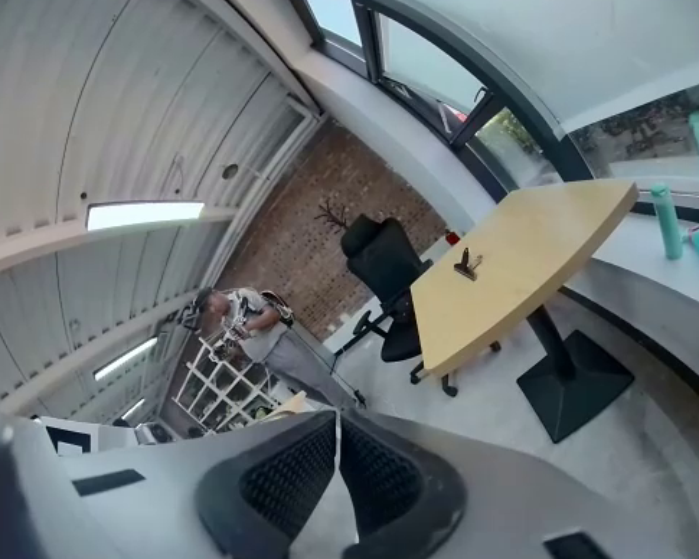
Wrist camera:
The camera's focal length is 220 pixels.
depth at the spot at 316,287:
3.36m
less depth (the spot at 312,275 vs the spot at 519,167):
the spot at 519,167
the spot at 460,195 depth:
1.68m
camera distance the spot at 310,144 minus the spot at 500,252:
2.29m
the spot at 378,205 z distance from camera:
2.91m
